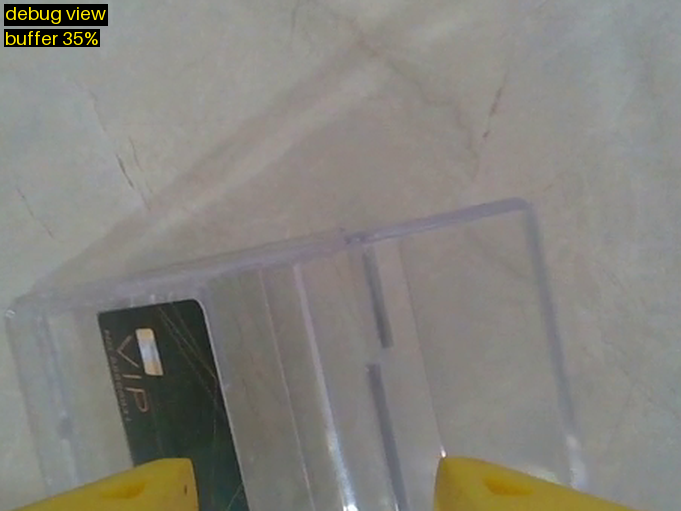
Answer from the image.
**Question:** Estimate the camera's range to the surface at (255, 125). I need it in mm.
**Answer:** 170 millimeters

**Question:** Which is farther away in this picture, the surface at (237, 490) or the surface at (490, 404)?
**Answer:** the surface at (490, 404)

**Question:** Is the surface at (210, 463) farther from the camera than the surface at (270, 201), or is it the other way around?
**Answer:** the surface at (270, 201)

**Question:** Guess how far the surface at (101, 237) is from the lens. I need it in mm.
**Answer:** 158 millimeters

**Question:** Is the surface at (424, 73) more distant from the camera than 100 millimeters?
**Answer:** yes

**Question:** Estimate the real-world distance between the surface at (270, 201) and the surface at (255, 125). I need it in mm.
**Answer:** 22 millimeters

